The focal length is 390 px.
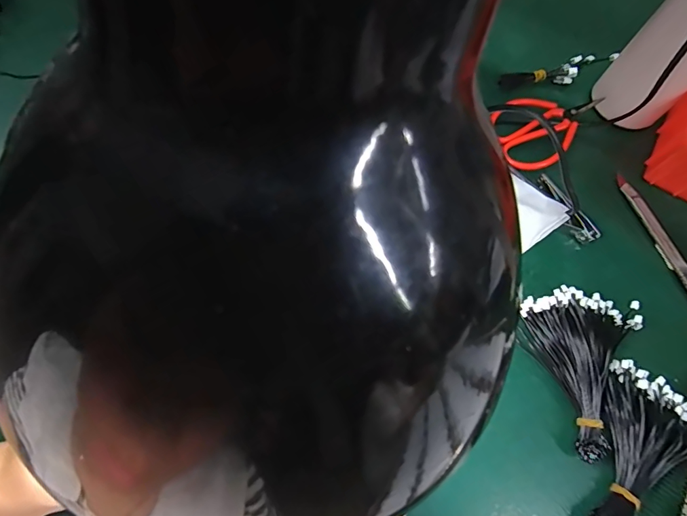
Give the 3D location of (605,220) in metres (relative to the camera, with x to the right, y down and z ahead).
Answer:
(0.246, -0.035, 0.369)

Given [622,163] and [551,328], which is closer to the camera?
[551,328]

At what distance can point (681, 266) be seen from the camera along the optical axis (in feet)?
1.135

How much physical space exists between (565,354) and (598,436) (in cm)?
5.8

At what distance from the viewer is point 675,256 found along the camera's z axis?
0.351 m

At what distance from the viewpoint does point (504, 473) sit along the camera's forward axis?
28.2 centimetres

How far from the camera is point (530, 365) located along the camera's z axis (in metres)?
0.309

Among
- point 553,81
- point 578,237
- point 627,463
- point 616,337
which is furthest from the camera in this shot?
point 553,81

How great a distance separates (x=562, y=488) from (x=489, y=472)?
0.053 metres

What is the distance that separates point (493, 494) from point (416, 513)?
5.6 cm

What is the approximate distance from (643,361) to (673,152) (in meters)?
0.194

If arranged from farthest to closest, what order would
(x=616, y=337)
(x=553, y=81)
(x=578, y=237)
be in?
(x=553, y=81), (x=578, y=237), (x=616, y=337)

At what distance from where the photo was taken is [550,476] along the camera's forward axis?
0.283m

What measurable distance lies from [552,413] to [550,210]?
171mm

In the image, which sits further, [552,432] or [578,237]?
[578,237]

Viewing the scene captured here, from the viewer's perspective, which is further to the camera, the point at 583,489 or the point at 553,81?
the point at 553,81

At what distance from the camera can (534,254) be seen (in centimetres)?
34.8

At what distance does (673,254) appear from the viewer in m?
0.352

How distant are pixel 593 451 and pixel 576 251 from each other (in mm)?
168

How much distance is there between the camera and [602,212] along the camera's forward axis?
1.222 feet

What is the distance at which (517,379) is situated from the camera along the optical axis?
306 millimetres

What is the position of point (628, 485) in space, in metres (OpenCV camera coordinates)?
(0.194, 0.155, 0.269)

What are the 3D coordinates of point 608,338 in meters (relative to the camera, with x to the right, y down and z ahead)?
(0.205, 0.062, 0.305)
